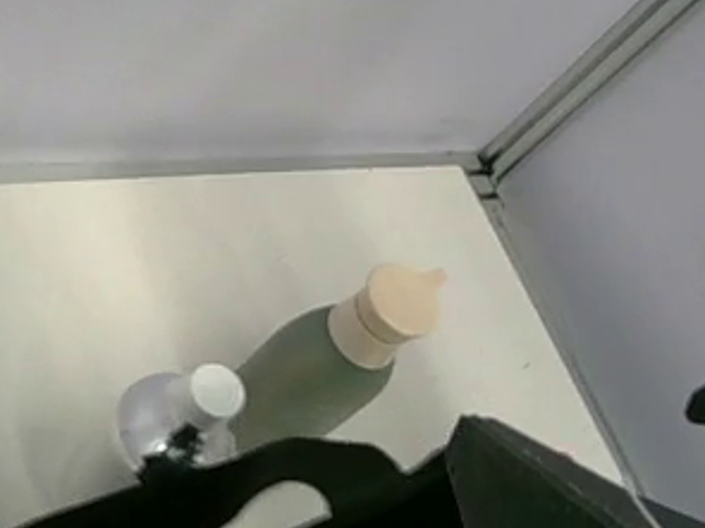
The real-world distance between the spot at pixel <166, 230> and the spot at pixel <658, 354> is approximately 19.0 inches.
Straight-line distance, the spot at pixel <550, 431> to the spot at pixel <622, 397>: 5.5 inches.
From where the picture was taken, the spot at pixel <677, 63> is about 34.9 inches away.
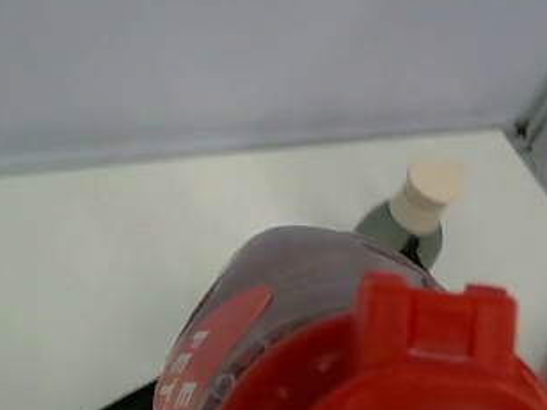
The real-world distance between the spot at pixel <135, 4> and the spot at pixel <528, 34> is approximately 19.5 inches.
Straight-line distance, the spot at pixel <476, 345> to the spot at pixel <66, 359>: 22.6 inches.
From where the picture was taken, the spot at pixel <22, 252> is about 25.6 inches away.
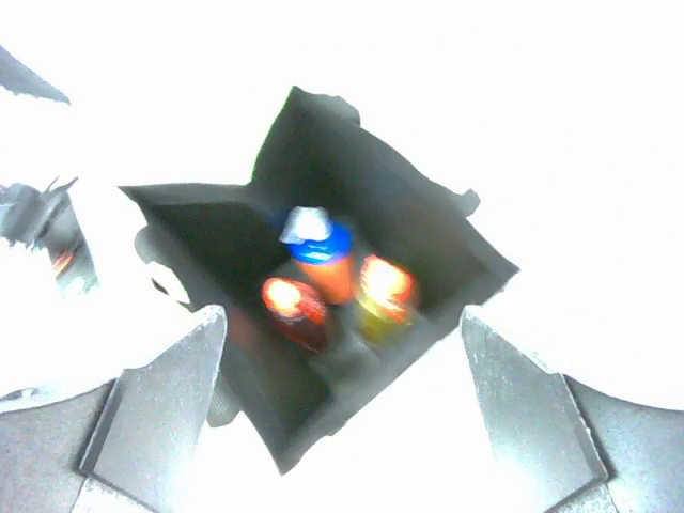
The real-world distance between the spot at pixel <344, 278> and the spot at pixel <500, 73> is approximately 18.7 inches.
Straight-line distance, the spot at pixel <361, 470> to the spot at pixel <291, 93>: 16.8 inches.
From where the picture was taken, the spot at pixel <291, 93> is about 13.0 inches away.
